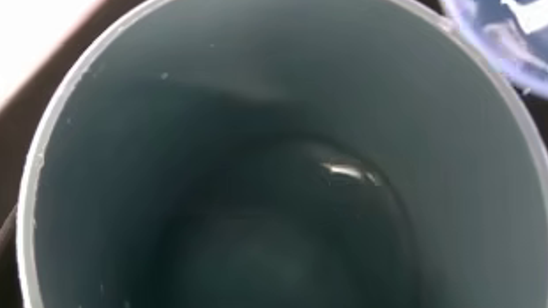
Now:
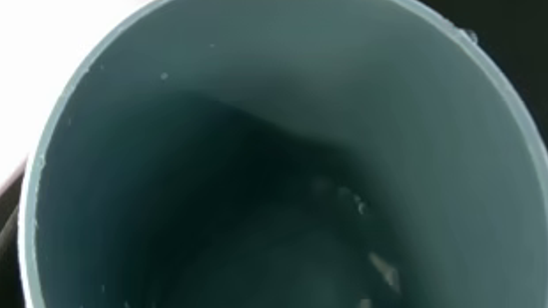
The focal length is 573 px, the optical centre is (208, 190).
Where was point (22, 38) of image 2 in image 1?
out of view
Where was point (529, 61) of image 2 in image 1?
out of view
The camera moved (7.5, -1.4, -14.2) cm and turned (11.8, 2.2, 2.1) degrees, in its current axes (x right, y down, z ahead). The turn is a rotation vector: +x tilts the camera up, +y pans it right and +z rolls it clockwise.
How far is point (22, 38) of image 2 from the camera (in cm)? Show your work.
Match in image 1: out of view, so can't triangulate
Depth by eye ≈ 37.5 cm
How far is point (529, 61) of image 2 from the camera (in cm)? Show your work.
Match in image 1: out of view, so can't triangulate
Depth by eye ≈ 29.6 cm
